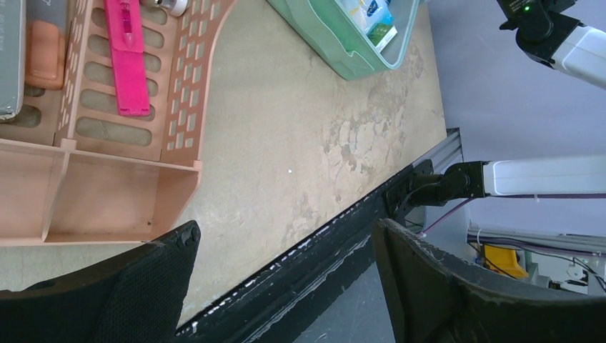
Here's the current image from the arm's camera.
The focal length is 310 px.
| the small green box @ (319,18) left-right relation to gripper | right |
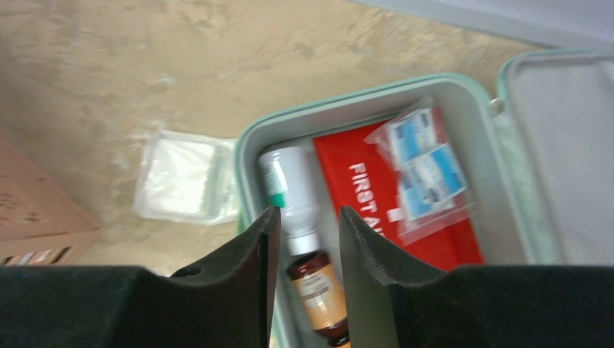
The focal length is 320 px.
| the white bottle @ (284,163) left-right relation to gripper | left |
